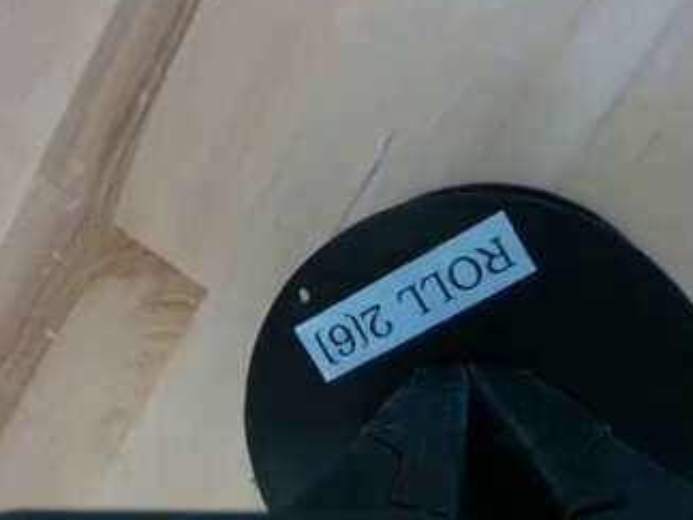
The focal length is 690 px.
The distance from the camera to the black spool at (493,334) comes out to 97 millimetres.
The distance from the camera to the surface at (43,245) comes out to 142 millimetres.
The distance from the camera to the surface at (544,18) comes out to 118 millimetres.
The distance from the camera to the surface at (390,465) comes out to 66 millimetres.
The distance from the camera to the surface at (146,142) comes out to 135 millimetres.
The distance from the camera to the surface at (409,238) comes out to 100 millimetres.
